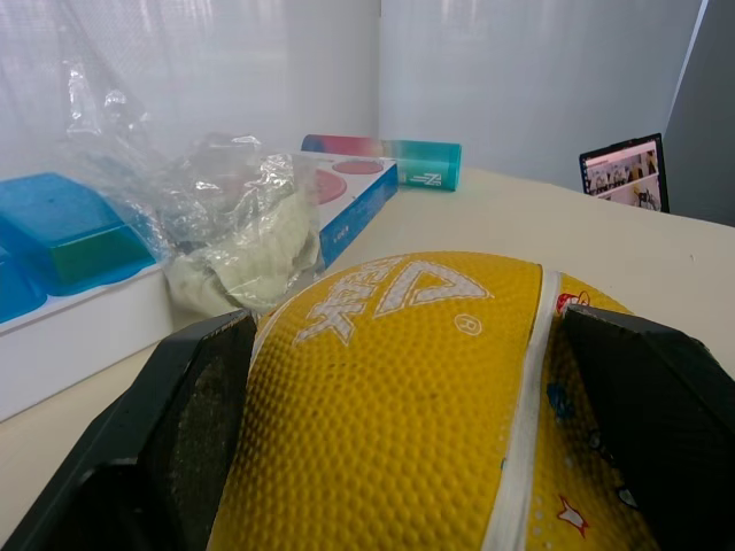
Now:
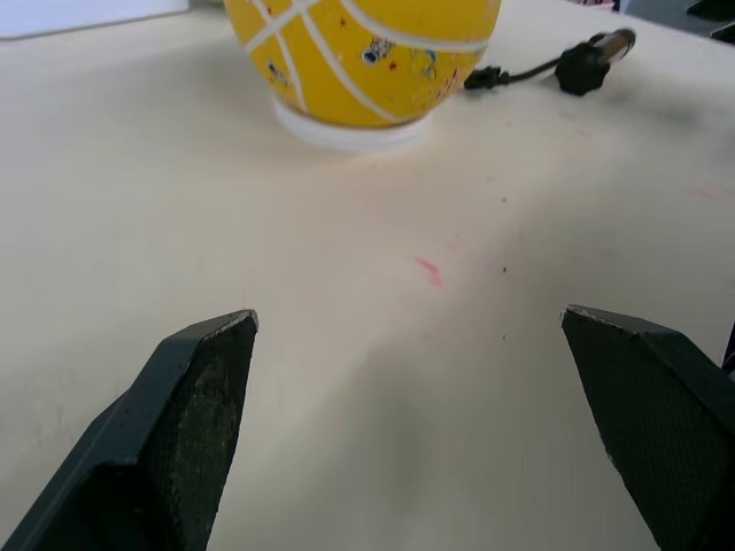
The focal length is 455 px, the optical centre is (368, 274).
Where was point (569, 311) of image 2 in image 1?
on the gripper
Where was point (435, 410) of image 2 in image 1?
out of view
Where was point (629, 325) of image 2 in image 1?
on the gripper
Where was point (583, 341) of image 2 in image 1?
on the gripper
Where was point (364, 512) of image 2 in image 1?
out of view
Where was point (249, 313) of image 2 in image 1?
on the gripper
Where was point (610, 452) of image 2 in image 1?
on the gripper
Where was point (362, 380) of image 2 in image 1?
out of view
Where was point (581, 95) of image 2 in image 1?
out of view
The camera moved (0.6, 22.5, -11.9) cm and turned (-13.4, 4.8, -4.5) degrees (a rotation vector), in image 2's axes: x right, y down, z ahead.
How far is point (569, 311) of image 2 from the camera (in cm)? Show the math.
In image 1: it moves with the camera, so can't triangulate
Estimated depth ≈ 9.9 cm
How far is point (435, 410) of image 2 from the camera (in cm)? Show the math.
In image 1: out of view, so can't triangulate
Estimated depth ≈ 15.1 cm
